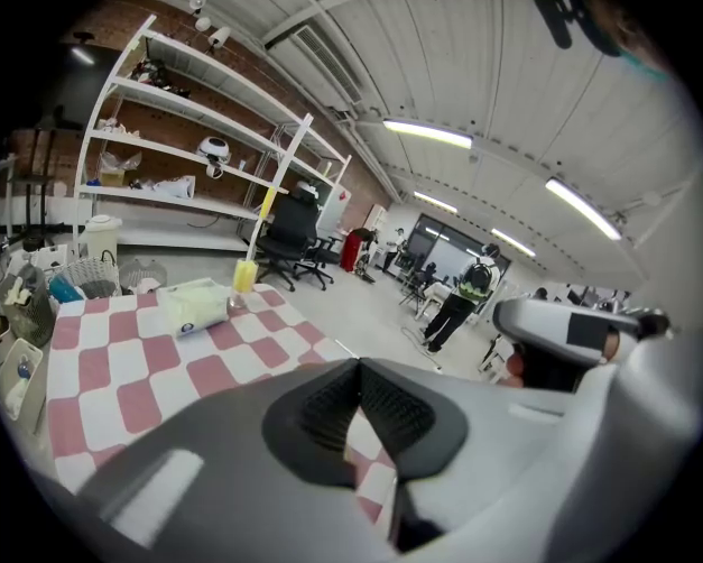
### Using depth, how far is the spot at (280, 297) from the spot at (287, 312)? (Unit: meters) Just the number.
0.07

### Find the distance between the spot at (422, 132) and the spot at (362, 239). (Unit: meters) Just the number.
2.30

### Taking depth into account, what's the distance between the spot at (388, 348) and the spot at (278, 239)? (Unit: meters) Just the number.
1.80

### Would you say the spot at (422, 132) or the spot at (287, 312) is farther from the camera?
spot at (422, 132)

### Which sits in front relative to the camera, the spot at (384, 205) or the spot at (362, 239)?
spot at (362, 239)

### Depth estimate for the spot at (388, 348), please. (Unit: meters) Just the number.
1.82

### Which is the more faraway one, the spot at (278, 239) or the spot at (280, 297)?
spot at (278, 239)

